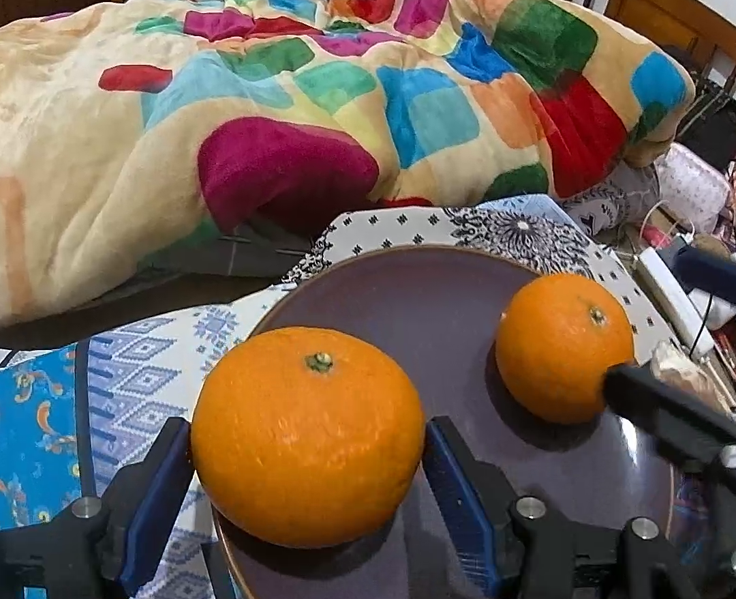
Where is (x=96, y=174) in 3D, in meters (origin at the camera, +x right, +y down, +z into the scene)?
(-0.225, -0.110, 0.289)

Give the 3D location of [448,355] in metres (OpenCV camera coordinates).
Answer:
(0.035, 0.024, 0.180)

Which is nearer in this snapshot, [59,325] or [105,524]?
[105,524]

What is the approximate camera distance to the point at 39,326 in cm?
27.8

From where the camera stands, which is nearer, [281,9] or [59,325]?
[59,325]

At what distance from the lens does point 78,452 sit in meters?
0.132

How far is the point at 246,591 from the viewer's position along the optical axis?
0.100 meters

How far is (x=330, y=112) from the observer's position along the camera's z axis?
1.254 ft

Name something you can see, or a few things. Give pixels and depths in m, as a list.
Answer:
- dark plate (447,300): 0.192 m

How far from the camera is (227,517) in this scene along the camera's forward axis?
94 mm

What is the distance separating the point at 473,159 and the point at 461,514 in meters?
0.395

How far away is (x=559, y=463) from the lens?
0.513ft

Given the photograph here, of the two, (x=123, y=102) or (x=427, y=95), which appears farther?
(x=427, y=95)

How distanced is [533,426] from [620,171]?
1.880 ft

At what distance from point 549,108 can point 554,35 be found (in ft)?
0.401

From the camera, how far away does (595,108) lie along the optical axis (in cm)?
44.7

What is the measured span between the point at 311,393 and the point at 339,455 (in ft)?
0.052

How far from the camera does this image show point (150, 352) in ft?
0.541
